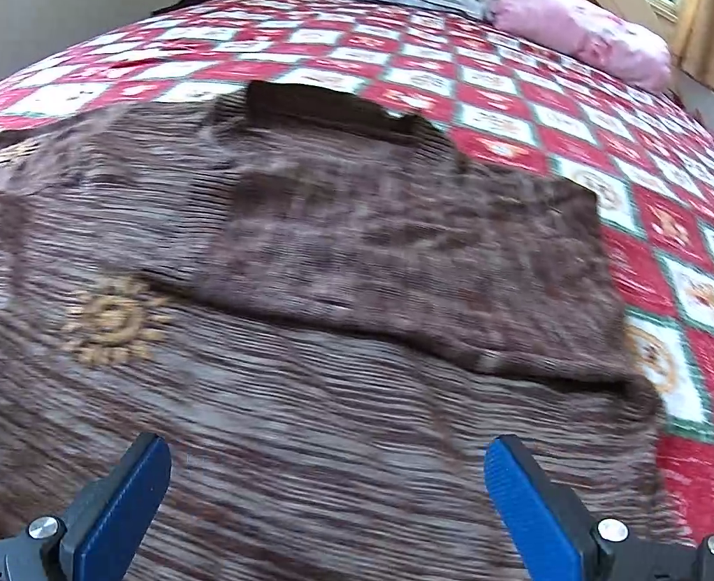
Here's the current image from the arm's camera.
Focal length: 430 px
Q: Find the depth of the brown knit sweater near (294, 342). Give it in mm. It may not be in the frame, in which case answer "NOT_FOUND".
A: Around 176 millimeters.
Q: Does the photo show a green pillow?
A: No.
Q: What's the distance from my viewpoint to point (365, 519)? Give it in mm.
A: It's about 122 millimeters away.
